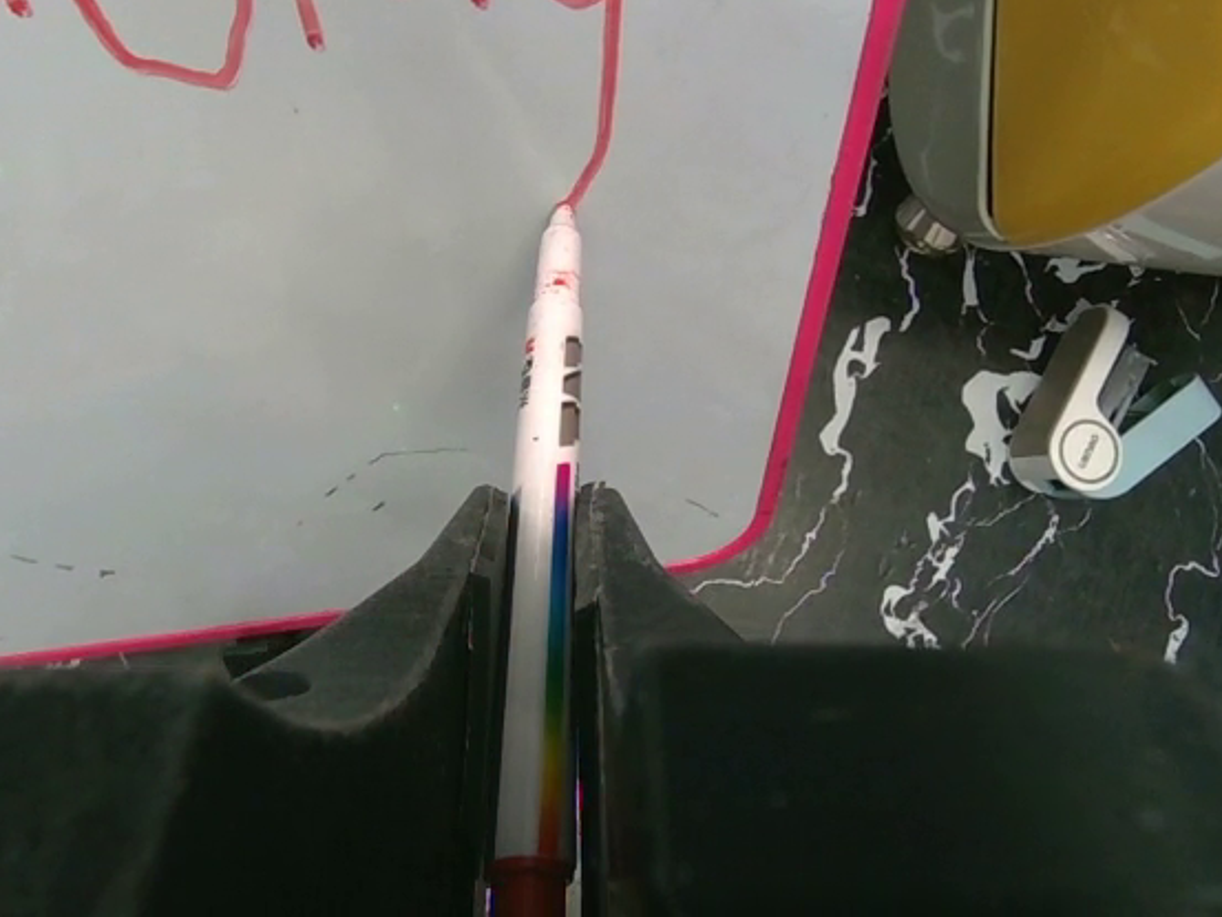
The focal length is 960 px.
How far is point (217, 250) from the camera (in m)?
0.188
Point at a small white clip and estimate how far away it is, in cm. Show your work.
Location: (1077, 454)
Opposite edges: (1043, 374), (1154, 468)
Apparent size = sqrt((1154 - 1043)^2 + (468 - 374)^2) = 145 px
True size ≈ 4.6 cm
Distance from the camera = focal length * true size / apparent size = 960 * 4.6 / 145 = 30.5 cm
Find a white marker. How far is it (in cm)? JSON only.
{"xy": [531, 871], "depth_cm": 9.6}
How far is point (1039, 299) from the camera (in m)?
0.343
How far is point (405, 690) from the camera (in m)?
0.072
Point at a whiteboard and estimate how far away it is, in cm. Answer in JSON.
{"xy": [133, 127], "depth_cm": 16.7}
